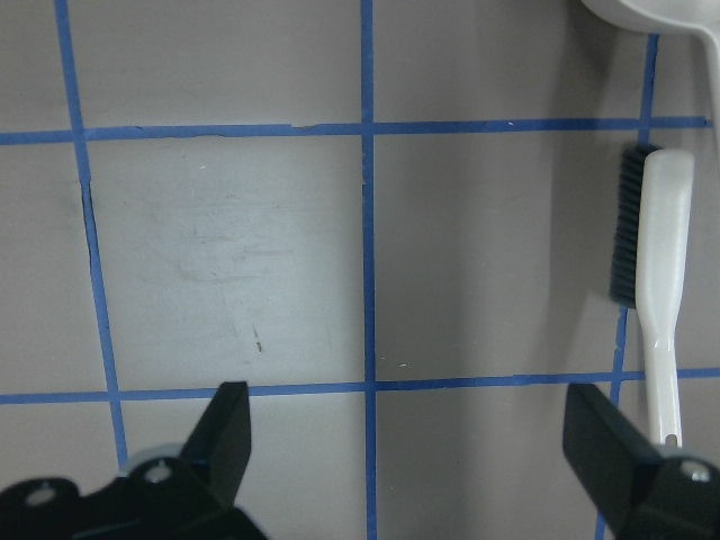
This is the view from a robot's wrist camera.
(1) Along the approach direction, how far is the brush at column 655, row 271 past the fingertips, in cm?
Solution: 27.3 cm along the approach axis.
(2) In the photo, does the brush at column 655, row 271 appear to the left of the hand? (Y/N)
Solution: N.
